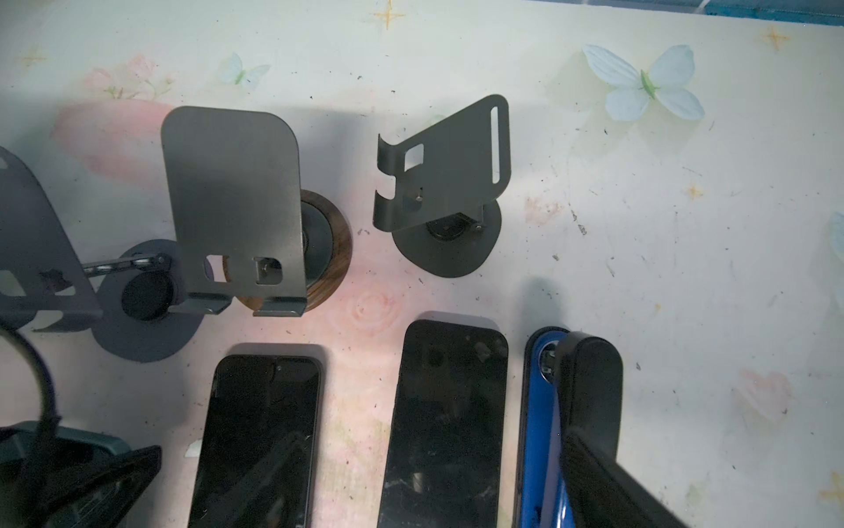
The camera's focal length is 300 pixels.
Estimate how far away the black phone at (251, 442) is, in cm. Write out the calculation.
True span ≈ 7.3 cm
Edges: (203, 438), (315, 448)
Span in pixels = √((315 − 203)² + (448 − 438)²) = 112 px
Distance = focal length × true span / span in pixels = 300 × 7.3 / 112 = 19.6 cm
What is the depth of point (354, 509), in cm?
18.8
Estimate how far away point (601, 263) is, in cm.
23.1
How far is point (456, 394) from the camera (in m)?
0.20
